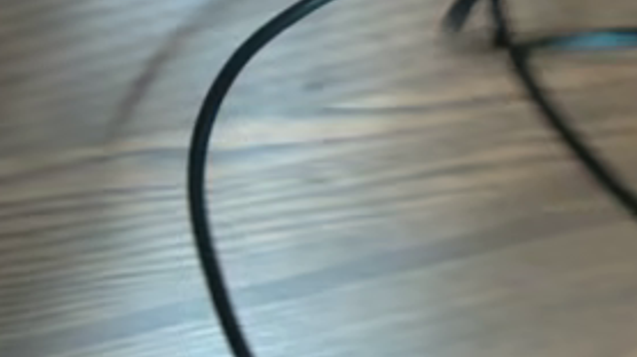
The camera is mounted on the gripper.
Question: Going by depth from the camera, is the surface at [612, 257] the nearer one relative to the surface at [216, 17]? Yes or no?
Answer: no

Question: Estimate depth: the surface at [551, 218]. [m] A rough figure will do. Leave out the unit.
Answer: 0.36

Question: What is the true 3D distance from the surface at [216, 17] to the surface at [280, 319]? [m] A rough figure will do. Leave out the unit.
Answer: 0.13

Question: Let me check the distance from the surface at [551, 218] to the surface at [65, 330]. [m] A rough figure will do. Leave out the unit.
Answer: 0.22

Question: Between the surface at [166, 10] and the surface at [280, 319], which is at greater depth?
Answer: surface at [280, 319]

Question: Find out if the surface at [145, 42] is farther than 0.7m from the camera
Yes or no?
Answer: no

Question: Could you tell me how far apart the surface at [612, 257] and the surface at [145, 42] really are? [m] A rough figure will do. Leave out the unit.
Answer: 0.25

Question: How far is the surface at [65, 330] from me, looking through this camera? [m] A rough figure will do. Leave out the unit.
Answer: 0.31

